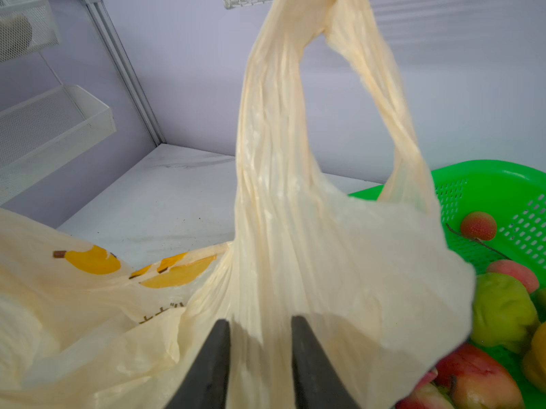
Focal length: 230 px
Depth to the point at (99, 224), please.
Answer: Somewhere near 19.7 inches.
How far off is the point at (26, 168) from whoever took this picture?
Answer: The point at (26, 168) sits about 14.6 inches away.
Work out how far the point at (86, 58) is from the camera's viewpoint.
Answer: 20.5 inches, roughly.
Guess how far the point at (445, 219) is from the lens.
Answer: It's roughly 14.7 inches from the lens.
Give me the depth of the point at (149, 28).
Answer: Somewhere near 19.3 inches.
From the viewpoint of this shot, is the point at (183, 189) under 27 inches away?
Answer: Yes.
